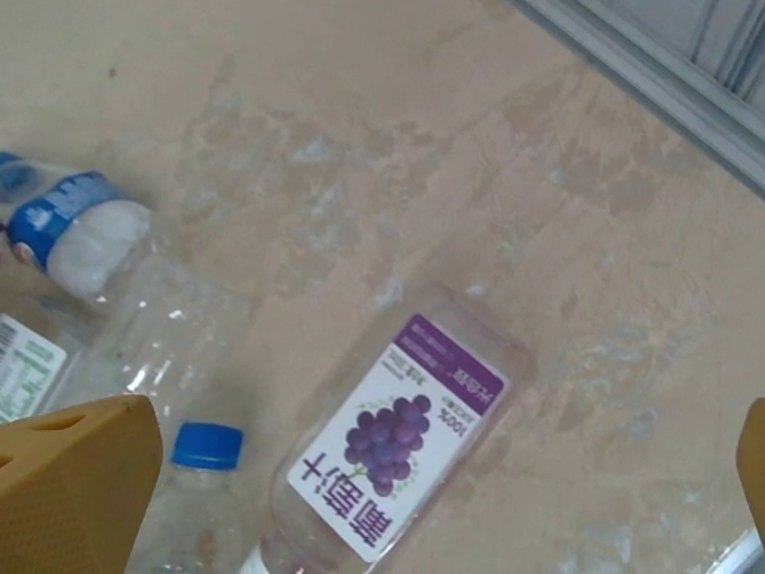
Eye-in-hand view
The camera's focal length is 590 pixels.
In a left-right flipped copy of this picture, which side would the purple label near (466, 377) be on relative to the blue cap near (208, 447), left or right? left
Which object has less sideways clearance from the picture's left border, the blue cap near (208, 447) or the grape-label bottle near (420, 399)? the blue cap
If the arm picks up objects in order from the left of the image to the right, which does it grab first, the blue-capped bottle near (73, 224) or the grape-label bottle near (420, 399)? the blue-capped bottle
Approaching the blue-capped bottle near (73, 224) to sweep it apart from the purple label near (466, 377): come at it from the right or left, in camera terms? right
